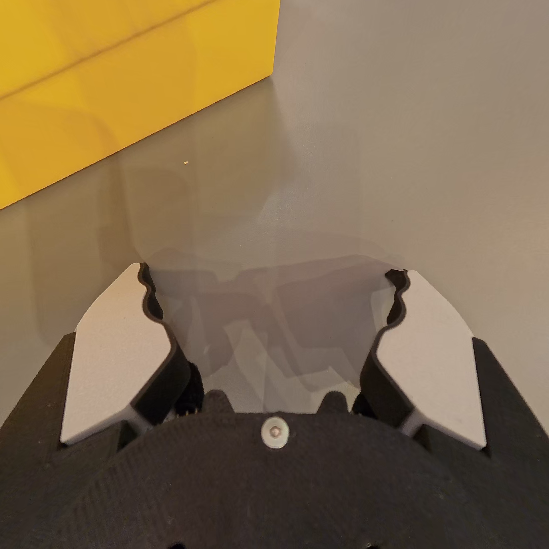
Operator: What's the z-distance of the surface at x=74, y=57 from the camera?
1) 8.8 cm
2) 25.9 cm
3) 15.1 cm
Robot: 1
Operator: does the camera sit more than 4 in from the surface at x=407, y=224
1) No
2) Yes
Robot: 2
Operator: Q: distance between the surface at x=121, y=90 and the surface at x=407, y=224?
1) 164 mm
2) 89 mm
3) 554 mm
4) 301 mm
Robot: 1
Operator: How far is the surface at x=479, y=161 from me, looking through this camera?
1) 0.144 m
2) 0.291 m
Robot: 1
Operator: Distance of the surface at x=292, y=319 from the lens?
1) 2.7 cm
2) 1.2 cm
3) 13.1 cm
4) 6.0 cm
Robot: 3
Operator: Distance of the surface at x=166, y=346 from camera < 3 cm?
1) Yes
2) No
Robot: 2
